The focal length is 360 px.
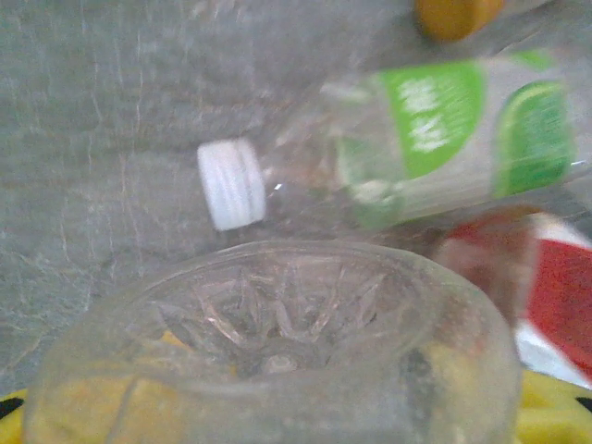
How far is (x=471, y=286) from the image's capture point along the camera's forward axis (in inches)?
5.32

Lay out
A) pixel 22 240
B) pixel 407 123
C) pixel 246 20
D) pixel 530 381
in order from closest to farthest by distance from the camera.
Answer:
1. pixel 530 381
2. pixel 407 123
3. pixel 22 240
4. pixel 246 20

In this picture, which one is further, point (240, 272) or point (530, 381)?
point (240, 272)

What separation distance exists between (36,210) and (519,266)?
18.4 centimetres

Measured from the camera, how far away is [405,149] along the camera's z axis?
123 millimetres

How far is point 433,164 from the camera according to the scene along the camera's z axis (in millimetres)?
124

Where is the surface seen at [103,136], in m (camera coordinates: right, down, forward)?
(-0.082, -0.037, 0.156)

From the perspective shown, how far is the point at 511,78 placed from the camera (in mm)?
135

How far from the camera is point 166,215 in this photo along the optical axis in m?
0.16

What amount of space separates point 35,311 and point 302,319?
4.26 inches

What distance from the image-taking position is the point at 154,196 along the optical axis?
158mm

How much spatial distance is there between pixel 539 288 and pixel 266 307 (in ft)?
0.33

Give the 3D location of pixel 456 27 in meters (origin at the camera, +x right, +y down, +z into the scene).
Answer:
(0.080, -0.095, 0.174)

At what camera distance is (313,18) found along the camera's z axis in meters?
0.18

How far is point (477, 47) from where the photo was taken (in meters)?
0.20

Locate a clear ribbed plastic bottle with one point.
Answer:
(278, 351)

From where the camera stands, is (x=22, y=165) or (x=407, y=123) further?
(x=22, y=165)

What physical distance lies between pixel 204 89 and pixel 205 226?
64 millimetres
